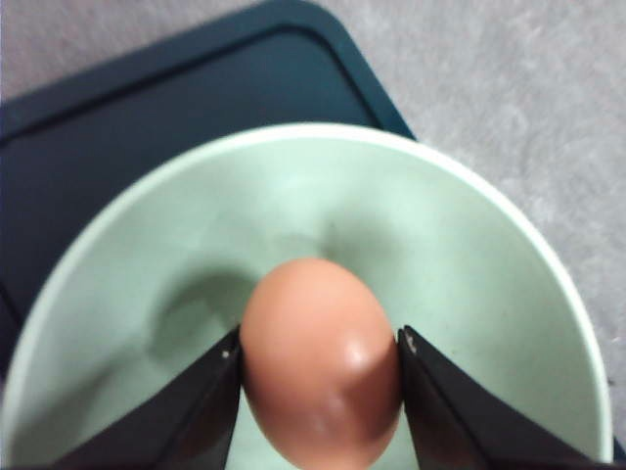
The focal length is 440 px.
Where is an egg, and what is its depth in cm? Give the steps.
Pixel: (323, 366)
Endpoints: (244, 369), (398, 360)
Size in the image = √((398 - 244)² + (369 - 360)²) = 154 px
True size ≈ 4.0 cm
Distance from the camera = focal length · true size / size in the image = 440 · 4.0 / 154 = 11.4 cm
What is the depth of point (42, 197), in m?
0.153
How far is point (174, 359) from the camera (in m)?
0.138
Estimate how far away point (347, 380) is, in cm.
10.6
